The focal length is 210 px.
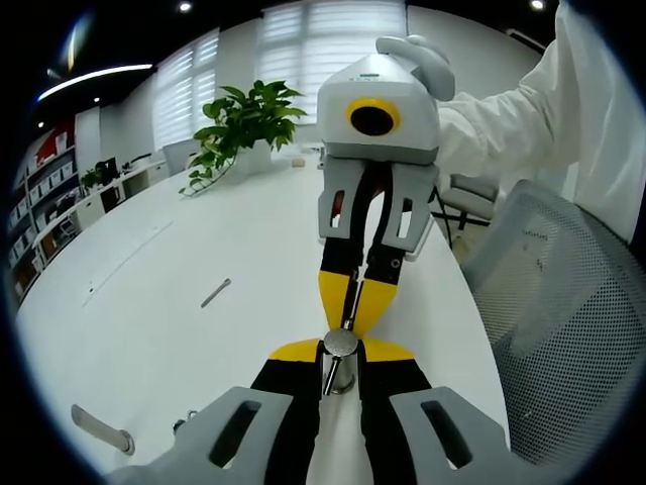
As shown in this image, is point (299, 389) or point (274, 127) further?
point (274, 127)

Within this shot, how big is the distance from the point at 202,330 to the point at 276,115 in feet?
2.206

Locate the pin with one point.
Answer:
[340, 373]

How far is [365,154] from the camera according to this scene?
0.432 ft

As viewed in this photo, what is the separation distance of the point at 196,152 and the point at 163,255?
56.14 inches

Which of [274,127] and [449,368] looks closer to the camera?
[449,368]

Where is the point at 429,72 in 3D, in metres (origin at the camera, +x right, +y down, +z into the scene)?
(0.050, -0.095, 0.080)

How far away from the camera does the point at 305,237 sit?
33.2 centimetres

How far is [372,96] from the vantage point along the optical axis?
83 millimetres

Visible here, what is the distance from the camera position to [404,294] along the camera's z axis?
0.763ft

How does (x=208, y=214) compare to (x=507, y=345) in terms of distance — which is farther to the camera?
(x=208, y=214)

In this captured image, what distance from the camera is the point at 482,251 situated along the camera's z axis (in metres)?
0.247

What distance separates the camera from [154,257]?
26.9 centimetres

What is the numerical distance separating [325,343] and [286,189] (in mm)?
494

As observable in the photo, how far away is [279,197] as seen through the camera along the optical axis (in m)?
0.491

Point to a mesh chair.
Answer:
(565, 334)

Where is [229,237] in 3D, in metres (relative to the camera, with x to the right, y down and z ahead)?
(-0.180, -0.015, 0.327)

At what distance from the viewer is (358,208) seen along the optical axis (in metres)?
0.143

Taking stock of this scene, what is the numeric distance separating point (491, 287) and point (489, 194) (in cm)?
197.1
